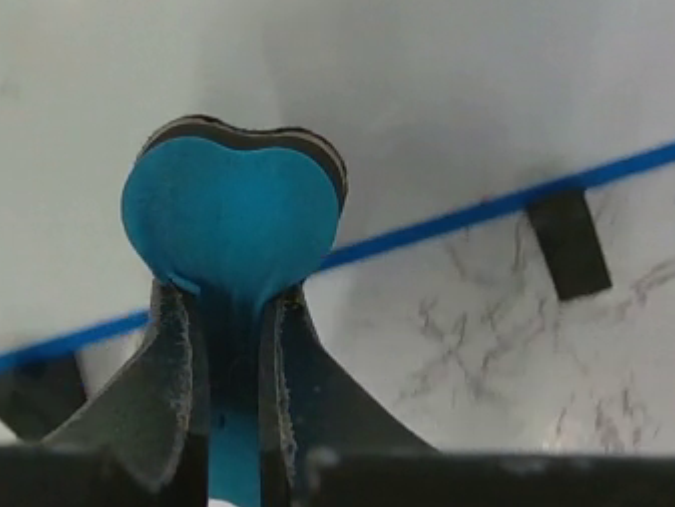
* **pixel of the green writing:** not in this picture
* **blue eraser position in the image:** x=227, y=209
